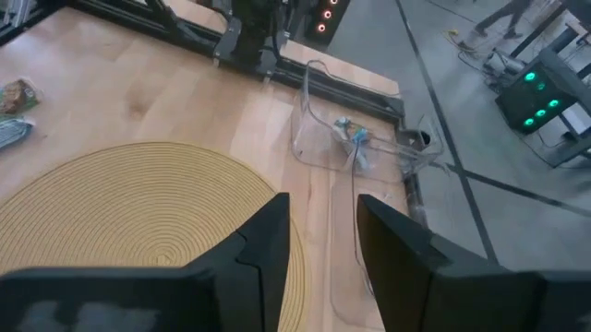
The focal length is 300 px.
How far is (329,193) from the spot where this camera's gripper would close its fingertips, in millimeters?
391

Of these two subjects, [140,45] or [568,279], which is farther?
[140,45]

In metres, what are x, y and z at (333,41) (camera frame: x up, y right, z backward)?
(1.155, 0.357, -2.777)

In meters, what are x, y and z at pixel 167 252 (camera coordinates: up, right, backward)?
(-0.103, -0.151, -0.351)

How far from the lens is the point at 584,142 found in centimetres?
258.3

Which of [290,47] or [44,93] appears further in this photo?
[290,47]

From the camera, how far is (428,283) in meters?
0.06

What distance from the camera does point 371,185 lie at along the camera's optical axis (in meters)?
0.54

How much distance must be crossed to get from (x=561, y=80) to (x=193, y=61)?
11.068ft

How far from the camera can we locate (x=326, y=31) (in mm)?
2619

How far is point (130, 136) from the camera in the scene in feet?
1.42

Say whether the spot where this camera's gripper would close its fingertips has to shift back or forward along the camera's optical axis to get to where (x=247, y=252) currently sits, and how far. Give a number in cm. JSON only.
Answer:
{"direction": "back", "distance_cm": 4.3}

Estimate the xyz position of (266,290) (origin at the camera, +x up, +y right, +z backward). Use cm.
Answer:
(-3.1, -0.7, -7.3)

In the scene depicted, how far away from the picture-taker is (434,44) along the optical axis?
3.60 m

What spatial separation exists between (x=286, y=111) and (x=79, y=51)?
37.0 centimetres

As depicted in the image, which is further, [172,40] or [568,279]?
[172,40]

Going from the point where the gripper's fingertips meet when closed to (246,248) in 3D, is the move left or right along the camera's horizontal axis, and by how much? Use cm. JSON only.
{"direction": "left", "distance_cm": 2.2}

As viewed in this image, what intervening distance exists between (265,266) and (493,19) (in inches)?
224.12

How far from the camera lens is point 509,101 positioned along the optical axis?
3.05 metres

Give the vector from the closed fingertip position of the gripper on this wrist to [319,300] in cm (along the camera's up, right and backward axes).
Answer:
(-15.4, 1.9, -26.9)

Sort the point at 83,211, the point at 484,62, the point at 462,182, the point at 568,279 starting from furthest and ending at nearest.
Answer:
the point at 484,62
the point at 462,182
the point at 83,211
the point at 568,279

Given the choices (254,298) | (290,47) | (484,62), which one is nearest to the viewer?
(254,298)

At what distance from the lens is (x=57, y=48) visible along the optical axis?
1.601 feet

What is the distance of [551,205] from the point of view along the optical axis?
2321 millimetres

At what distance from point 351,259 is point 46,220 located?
379 mm

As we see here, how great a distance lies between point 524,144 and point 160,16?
3.31 m

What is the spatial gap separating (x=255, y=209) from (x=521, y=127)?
3.43 meters
